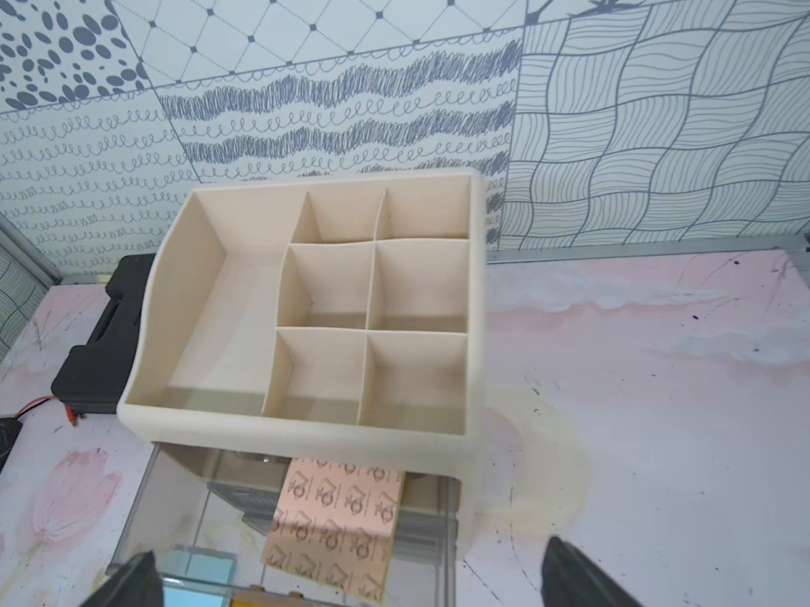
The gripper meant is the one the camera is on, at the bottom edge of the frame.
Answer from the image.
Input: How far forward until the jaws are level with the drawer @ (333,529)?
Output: Approximately 117 mm.
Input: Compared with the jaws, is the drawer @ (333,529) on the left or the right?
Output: Left.
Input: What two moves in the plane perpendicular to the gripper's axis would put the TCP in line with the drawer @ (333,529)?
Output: Left: 11 mm, down: 126 mm.
